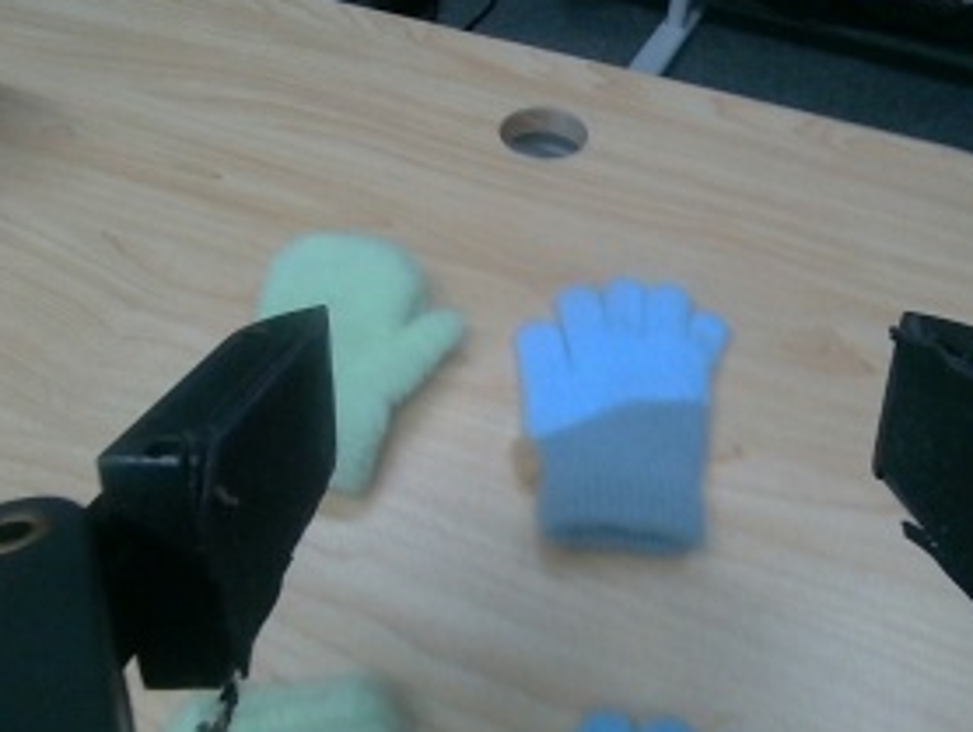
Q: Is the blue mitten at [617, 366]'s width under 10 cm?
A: Yes
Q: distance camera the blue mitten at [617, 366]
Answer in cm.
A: The blue mitten at [617, 366] sits about 30.8 cm away.
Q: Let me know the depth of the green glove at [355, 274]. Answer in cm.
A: The green glove at [355, 274] sits about 31.3 cm away.
